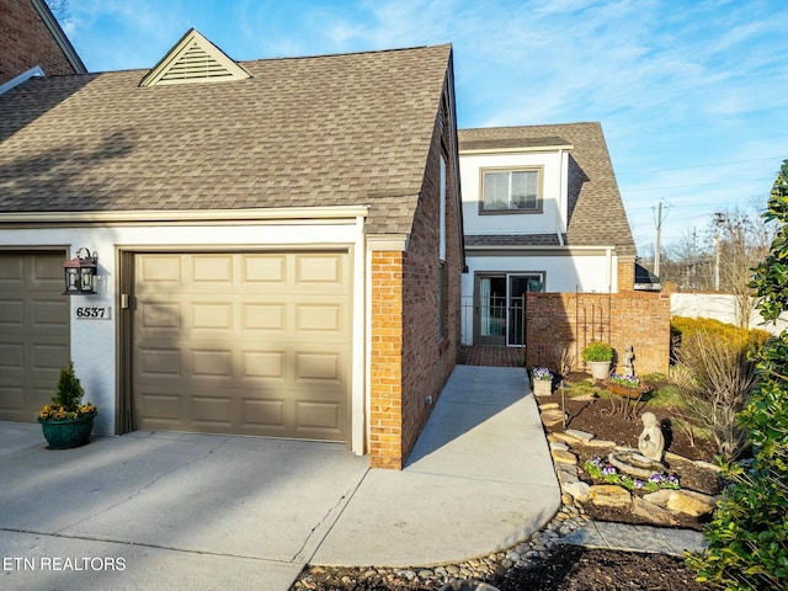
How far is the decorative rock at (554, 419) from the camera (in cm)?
748.4
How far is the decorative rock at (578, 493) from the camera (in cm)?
481.6
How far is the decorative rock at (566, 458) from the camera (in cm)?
575.4
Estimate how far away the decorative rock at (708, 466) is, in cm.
553.1
